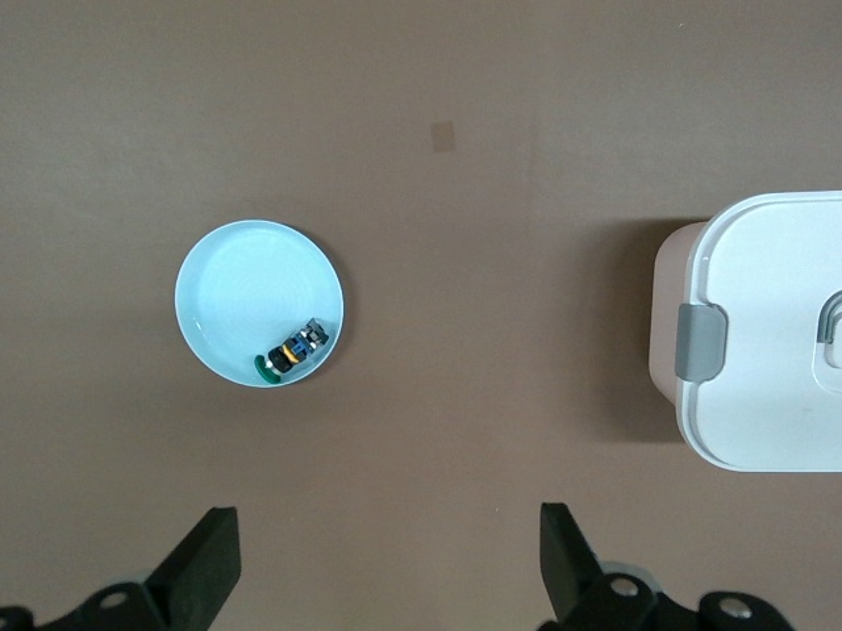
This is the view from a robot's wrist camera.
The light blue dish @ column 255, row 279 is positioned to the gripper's left.
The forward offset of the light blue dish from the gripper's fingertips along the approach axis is 40.6 cm.
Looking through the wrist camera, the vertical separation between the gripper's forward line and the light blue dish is 7.3 cm up.
